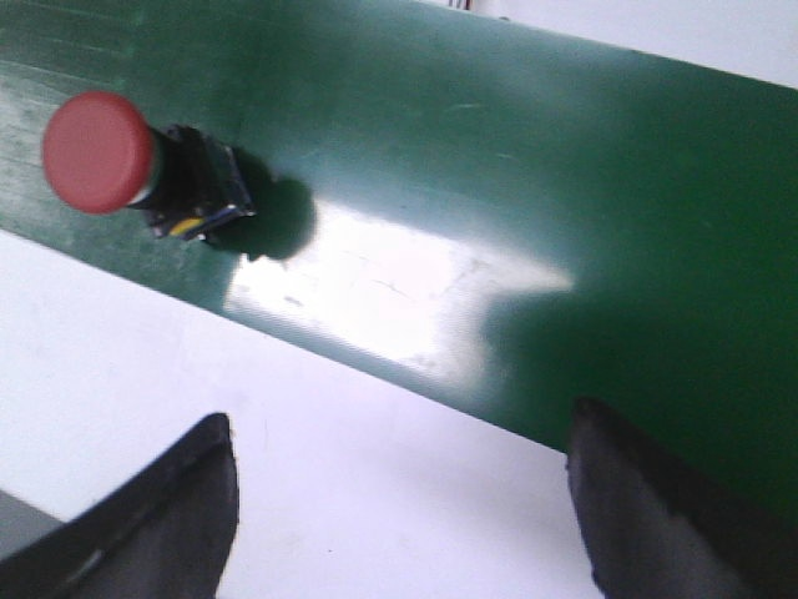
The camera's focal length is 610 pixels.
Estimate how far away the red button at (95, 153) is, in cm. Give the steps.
Real size ≈ 3.2 cm
Opposite edges: (57, 193), (138, 111)
Apparent size = sqrt((138 - 57)^2 + (193 - 111)^2) = 115 px
Distance = focal length * real size / apparent size = 610 * 3.2 / 115 = 17.0 cm
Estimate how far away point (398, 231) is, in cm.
24.2
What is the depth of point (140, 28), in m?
0.270
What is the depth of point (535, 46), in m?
0.231
